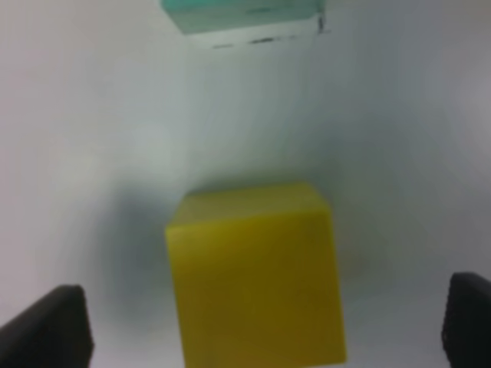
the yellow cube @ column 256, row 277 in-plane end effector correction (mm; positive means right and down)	-1, -10
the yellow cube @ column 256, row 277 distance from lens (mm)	114
